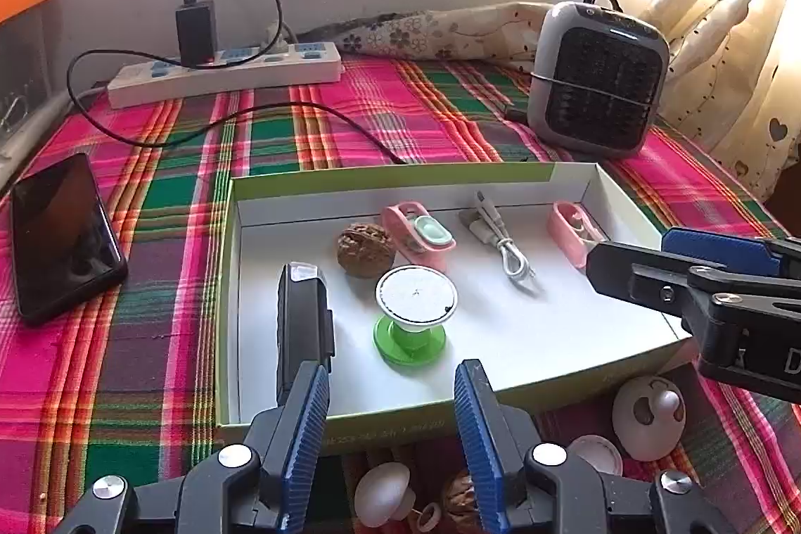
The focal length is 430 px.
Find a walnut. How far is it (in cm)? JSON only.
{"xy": [365, 246], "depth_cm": 21.2}
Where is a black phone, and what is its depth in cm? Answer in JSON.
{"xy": [66, 236], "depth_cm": 21.7}
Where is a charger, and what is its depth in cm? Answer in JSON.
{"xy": [195, 32], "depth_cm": 36.7}
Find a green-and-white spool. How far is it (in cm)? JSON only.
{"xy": [414, 309], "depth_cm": 17.2}
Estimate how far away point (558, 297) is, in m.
0.227
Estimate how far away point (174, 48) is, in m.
0.463
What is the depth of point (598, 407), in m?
0.180
